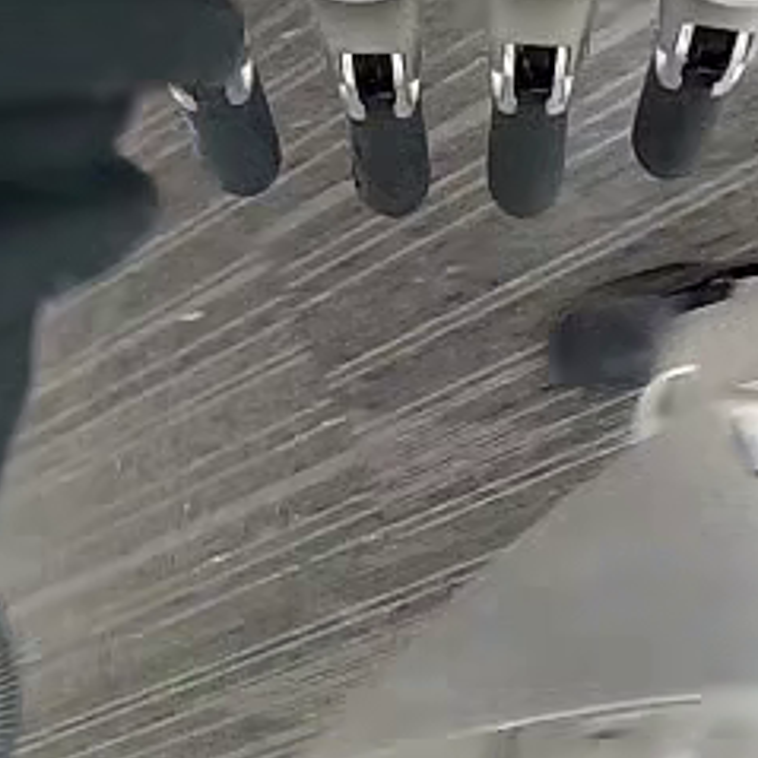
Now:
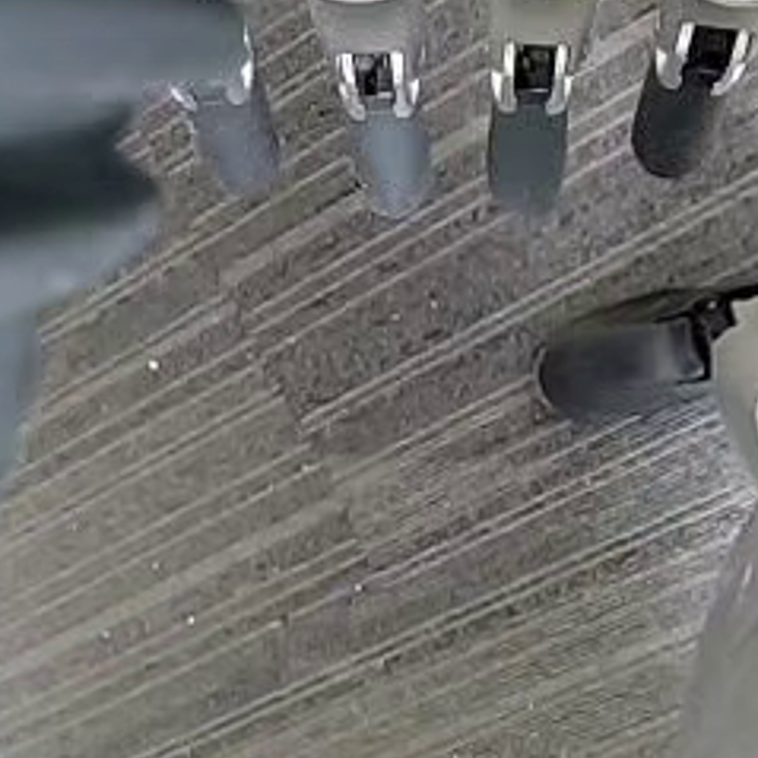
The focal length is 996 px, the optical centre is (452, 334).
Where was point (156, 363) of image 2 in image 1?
[199, 312]
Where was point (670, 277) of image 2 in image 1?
[686, 250]
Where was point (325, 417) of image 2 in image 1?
[349, 373]
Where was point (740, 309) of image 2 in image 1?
[740, 286]
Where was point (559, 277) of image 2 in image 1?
[579, 246]
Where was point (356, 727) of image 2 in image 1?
[369, 668]
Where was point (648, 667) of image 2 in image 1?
hidden
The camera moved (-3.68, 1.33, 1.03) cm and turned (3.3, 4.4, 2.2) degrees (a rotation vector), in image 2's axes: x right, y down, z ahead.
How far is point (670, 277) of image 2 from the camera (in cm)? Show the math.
Match in image 1: (686, 250)
Lens distortion: small
Without the rotation = (686, 250) rotated by (-3.3, -4.4, -2.2) degrees = (604, 301)
Disparity in x = 604 − 670 = -66 px
Pixels from centre = 604 − 452 = 152 px
Depth = (focal length × move right − pixels from centre × move ahead) ÷ disparity = (996 × (-3.68) − 152 × 1.03) ÷ (-66) = (-3665.28 − 156.56) ÷ (-66) = -3821.84 ÷ (-66) = 57.9 cm
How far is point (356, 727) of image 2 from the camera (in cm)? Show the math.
Match in image 1: (369, 668)
Lens distortion: small
Without the rotation = (369, 668) rotated by (-3.3, -4.4, -2.2) degrees = (303, 741)
Disparity in x = 303 − 356 = -53 px
Pixels from centre = 303 − 452 = -149 px
Depth = (focal length × move right − pixels from centre × move ahead) ÷ disparity = (996 × (-3.68) − (-149) × 1.03) ÷ (-53) = (-3665.28 − (-153.47)) ÷ (-53) = -3511.81 ÷ (-53) = 66.3 cm
